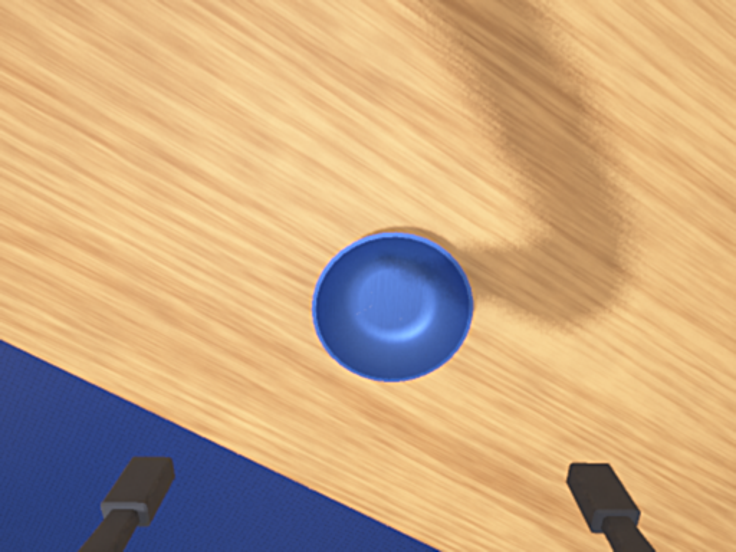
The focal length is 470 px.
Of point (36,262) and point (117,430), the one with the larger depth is point (117,430).
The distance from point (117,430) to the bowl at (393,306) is 121.1 cm.
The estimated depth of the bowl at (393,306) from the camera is 37.6 cm.
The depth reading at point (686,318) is 38.3 cm.
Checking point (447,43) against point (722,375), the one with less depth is point (447,43).
